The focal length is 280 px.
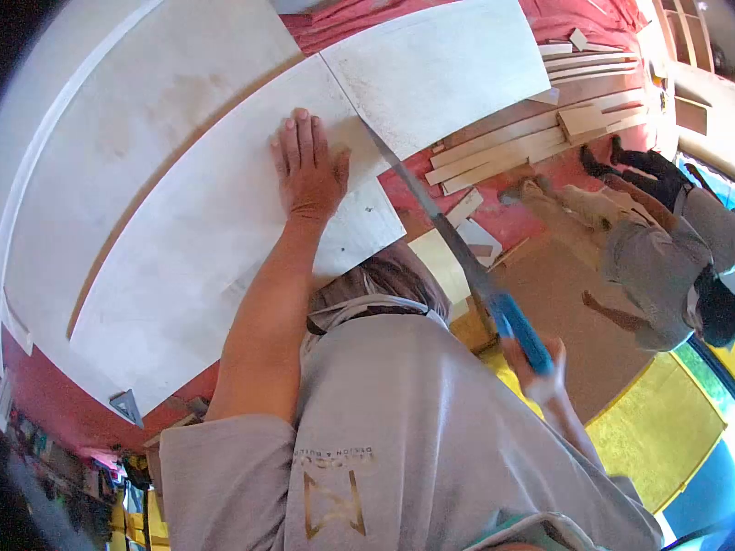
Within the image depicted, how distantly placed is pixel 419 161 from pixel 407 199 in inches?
8.29

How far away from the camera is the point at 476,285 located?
1738 millimetres

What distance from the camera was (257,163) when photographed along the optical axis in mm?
428

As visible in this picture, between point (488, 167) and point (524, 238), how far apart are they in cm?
60.6

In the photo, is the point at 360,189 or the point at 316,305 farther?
the point at 316,305

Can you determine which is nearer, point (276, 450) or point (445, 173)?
point (276, 450)

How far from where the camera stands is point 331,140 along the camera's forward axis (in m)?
0.429

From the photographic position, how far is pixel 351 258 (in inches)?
23.51

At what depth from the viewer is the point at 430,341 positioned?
35.1cm

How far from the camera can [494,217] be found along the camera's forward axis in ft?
5.198

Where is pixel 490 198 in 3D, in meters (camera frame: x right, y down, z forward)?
(0.717, -0.463, 1.514)

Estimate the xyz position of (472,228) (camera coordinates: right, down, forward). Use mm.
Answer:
(629, -285, 1608)

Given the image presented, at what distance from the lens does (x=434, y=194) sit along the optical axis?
4.655 feet

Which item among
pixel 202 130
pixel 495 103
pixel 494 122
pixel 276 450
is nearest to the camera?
pixel 276 450

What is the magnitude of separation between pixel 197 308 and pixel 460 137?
1371 millimetres

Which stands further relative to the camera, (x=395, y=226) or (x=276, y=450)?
(x=395, y=226)

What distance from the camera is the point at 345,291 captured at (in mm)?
610

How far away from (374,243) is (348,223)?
72 mm

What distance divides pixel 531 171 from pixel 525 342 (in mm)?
1526

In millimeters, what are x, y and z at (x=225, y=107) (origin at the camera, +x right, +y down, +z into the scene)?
(-239, -273, 361)

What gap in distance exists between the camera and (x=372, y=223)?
1.845ft

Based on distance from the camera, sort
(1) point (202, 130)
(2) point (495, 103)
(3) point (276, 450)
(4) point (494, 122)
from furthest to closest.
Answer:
(4) point (494, 122)
(2) point (495, 103)
(1) point (202, 130)
(3) point (276, 450)

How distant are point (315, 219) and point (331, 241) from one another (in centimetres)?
10.8
